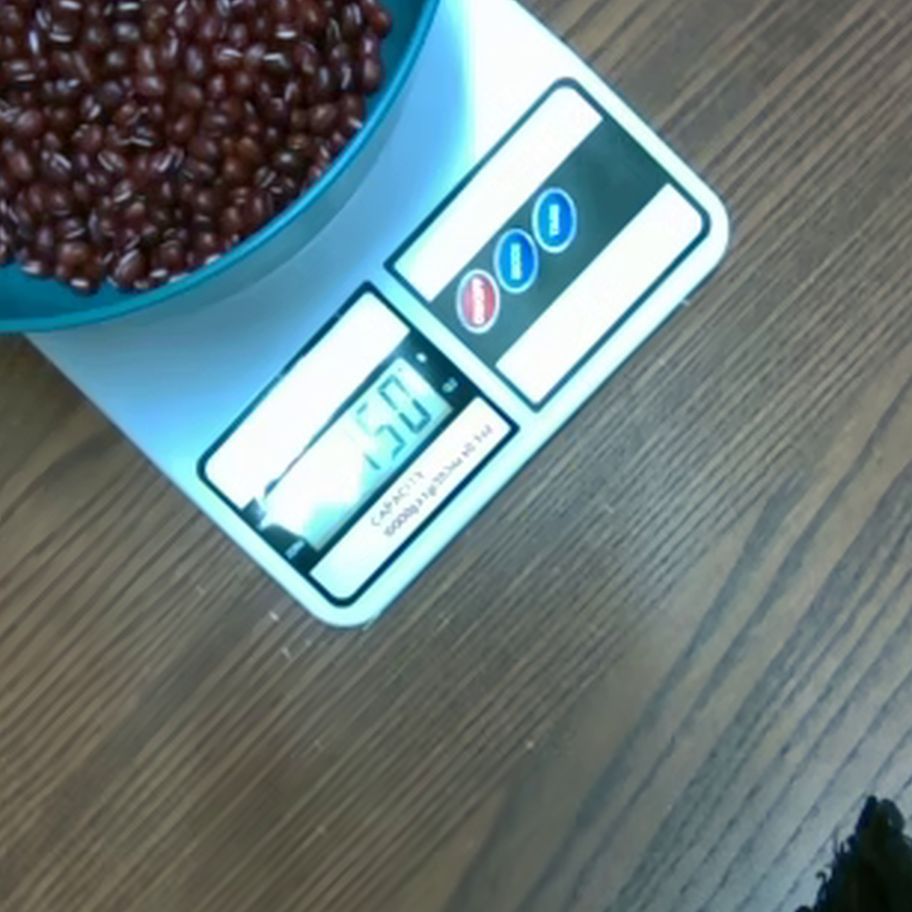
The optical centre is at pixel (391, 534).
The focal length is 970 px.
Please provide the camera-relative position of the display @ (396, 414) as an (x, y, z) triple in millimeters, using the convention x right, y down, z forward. (1, -32, 254)
